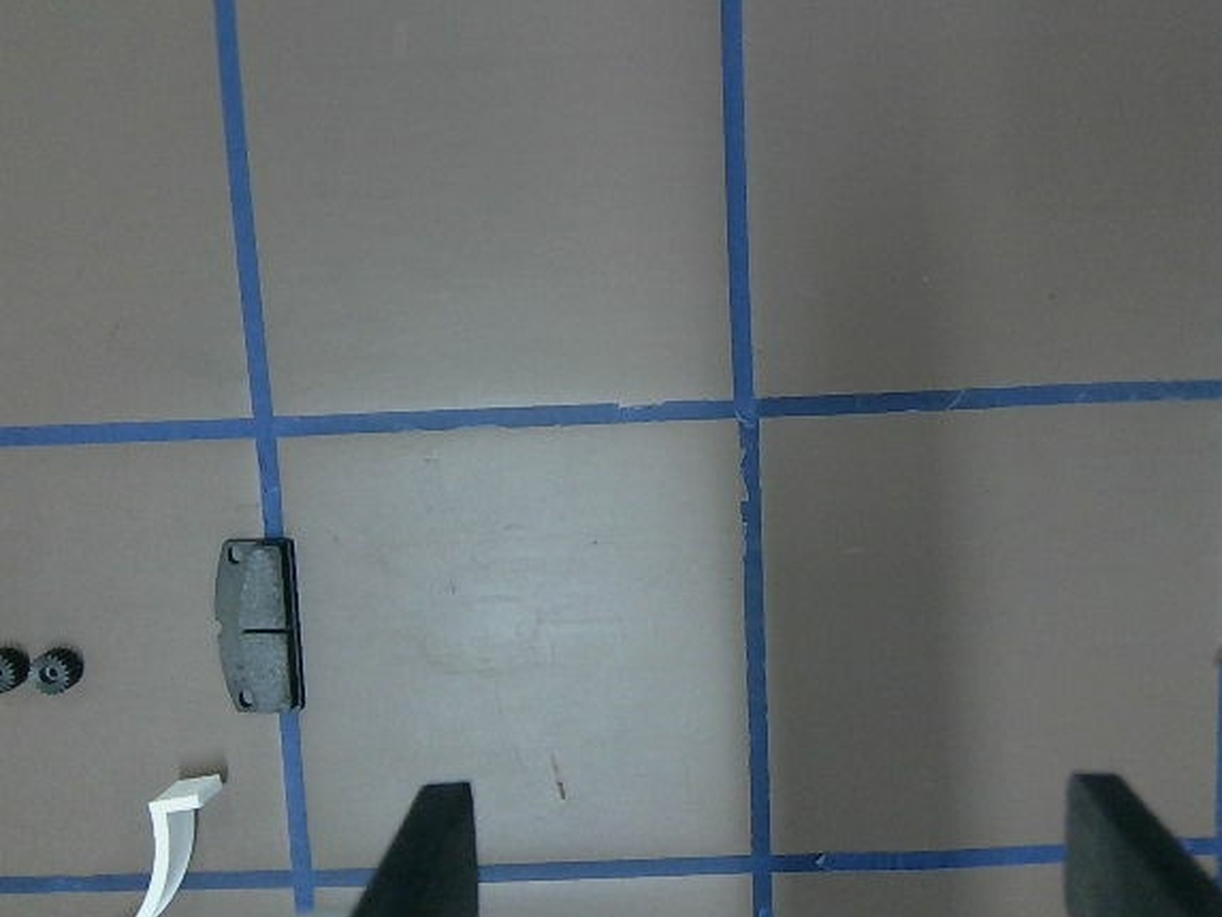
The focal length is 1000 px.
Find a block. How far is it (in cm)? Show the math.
Position in the image: (263, 621)
Opposite edges: (250, 537), (264, 714)
Apparent size = sqrt((264 - 250)**2 + (714 - 537)**2) = 178 px
True size ~ 9.2 cm
Depth = focal length * true size / apparent size = 1000 * 9.2 / 178 = 51.7 cm
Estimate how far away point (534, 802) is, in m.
0.53
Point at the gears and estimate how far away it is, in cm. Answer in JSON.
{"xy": [39, 668], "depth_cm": 50.6}
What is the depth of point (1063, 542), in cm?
50.5
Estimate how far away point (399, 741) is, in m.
0.52
